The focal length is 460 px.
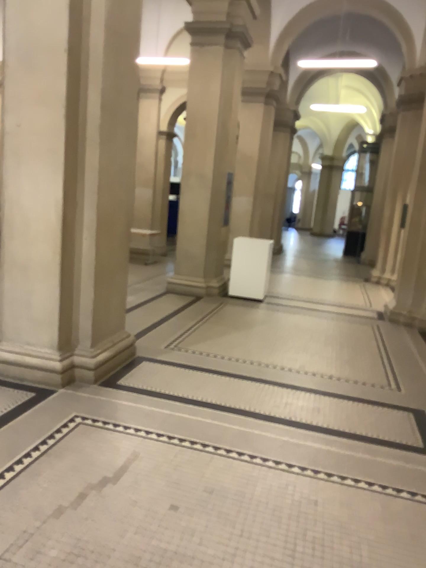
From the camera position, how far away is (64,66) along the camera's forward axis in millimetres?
3459

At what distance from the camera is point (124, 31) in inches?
142

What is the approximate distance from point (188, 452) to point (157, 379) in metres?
1.18

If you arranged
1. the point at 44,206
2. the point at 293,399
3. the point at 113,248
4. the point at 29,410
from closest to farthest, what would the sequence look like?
the point at 29,410
the point at 44,206
the point at 293,399
the point at 113,248

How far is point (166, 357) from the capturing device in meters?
4.58

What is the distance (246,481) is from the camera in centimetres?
270

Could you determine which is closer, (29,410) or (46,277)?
(29,410)

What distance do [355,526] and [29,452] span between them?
6.17 feet

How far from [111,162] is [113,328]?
1499 mm

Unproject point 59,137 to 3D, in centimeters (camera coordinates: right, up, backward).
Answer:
(-115, 106, -352)

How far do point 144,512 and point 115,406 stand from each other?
1204 mm

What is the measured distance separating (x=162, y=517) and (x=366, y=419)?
1.96 metres

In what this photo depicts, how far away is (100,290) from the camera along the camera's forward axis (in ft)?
13.2

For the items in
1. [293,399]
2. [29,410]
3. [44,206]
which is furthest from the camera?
[293,399]

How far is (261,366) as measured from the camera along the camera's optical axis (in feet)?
15.0

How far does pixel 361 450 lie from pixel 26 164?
3.24m

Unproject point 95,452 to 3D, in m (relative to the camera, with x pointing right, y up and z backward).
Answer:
(-0.71, -1.07, -2.84)

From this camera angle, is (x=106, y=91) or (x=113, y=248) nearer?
(x=106, y=91)

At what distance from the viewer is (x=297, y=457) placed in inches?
119

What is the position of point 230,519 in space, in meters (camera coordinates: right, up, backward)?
(0.09, -1.23, -2.37)

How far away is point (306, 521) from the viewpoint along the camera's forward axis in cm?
241

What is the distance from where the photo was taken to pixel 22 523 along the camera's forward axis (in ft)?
7.22

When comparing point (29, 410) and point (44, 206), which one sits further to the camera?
point (44, 206)
